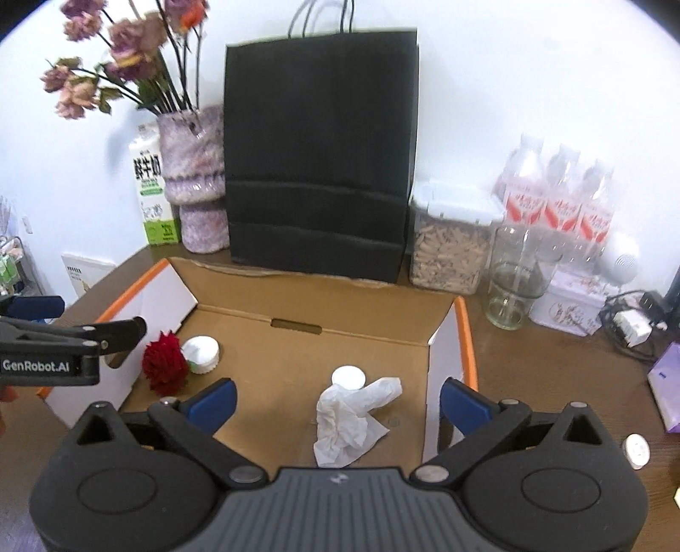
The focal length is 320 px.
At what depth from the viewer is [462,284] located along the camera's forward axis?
40.4 centimetres

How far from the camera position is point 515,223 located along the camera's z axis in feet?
1.17

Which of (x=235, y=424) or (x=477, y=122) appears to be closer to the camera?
(x=235, y=424)

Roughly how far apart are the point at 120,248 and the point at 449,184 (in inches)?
33.62

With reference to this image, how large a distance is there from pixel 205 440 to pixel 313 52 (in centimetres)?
39.4

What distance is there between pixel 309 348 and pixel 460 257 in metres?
0.22

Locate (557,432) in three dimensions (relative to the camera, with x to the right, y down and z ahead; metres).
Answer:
(0.056, 0.033, 0.063)

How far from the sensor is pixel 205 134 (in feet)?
1.24

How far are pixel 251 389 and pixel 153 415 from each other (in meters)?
0.22

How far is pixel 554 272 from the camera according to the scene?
351mm

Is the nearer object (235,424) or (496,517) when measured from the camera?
(496,517)

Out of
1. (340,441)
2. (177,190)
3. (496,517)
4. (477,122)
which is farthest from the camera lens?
(177,190)

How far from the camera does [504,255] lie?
355 millimetres

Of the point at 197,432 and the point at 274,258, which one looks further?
the point at 274,258

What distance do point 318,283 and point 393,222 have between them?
131mm

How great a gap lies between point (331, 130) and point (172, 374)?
1.032ft

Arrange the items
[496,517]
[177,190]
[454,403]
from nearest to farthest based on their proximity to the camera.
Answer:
[496,517] → [454,403] → [177,190]

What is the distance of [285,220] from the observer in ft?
1.37

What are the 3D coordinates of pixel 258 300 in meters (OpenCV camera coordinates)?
(-0.092, -0.007, 0.347)

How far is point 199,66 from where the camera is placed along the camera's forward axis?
39.4 centimetres

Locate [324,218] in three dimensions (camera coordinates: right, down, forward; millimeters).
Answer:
(-21, -116, 400)

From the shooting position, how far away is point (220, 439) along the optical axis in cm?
23.9

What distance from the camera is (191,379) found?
0.29 m
